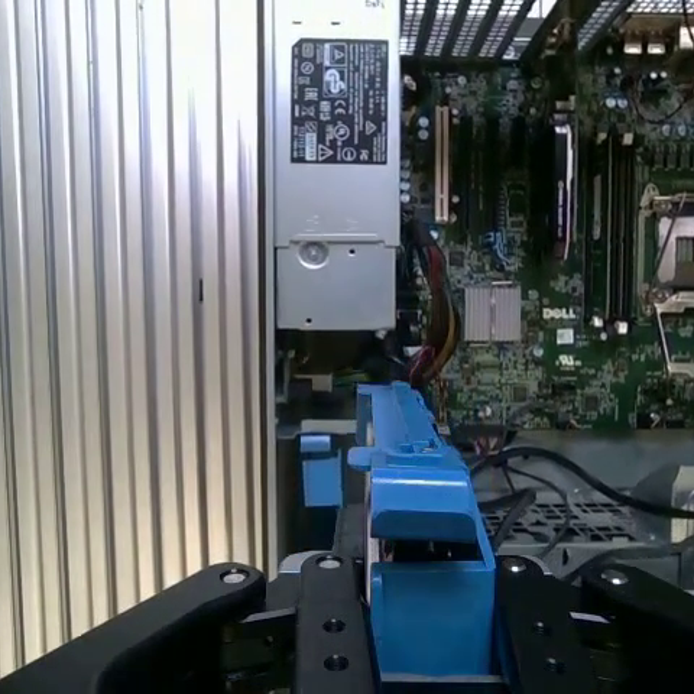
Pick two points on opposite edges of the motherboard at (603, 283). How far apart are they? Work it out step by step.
True span ≈ 29.5 cm
Endpoints: (603, 52), (603, 427)
Apparent span = 427 - 52 = 375 px
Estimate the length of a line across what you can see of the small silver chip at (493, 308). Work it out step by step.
True span ≈ 4.4 cm
Endpoints: (493, 285), (493, 341)
Apparent span = 341 - 285 = 56 px
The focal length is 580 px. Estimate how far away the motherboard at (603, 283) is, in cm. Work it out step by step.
Distance from the camera = focal length * true span / apparent span = 580 * 29.5 / 375 = 45.6 cm
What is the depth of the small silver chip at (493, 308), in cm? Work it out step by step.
Distance from the camera = focal length * true span / apparent span = 580 * 4.4 / 56 = 45.6 cm
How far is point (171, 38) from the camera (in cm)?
46.5
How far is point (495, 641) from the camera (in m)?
0.105
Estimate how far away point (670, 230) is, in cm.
41.9
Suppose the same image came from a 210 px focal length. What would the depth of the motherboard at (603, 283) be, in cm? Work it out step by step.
Distance from the camera = focal length * true span / apparent span = 210 * 29.5 / 375 = 16.5 cm
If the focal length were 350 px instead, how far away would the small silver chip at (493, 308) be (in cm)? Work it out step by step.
Distance from the camera = focal length * true span / apparent span = 350 * 4.4 / 56 = 27.5 cm
